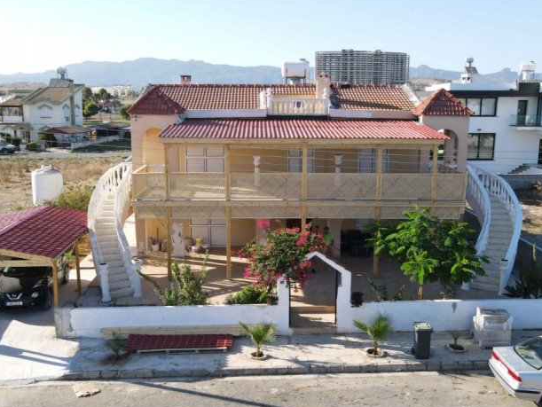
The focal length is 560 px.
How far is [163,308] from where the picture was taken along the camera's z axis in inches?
523

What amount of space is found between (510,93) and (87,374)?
32.0 meters

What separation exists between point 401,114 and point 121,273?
36.3 ft

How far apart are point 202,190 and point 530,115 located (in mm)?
26745

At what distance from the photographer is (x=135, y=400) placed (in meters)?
10.9

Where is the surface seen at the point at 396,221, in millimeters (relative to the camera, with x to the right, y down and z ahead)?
(4280, 603, 19153)

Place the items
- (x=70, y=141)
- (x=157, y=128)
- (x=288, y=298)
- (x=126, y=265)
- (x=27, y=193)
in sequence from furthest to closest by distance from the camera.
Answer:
(x=70, y=141) → (x=27, y=193) → (x=157, y=128) → (x=126, y=265) → (x=288, y=298)

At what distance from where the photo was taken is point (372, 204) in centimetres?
1677

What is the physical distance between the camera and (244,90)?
22.5 meters

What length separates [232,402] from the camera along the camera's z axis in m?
10.8

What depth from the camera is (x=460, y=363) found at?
478 inches

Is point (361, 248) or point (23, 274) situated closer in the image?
point (23, 274)

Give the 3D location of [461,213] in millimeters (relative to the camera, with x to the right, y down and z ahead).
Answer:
(5761, 295, 17040)

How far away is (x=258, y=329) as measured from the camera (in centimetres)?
1224

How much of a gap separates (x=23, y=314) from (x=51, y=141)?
50.3 meters

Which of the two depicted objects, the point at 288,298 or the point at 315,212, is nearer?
the point at 288,298

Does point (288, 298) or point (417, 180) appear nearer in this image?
point (288, 298)

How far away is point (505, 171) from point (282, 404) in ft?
96.8

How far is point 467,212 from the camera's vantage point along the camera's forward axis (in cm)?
2216

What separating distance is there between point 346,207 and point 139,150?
755 cm

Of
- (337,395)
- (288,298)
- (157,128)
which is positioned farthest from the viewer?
(157,128)

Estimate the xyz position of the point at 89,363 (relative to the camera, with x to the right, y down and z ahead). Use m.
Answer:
(-3.93, 3.47, 12.12)

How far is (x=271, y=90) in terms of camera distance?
22.0 meters
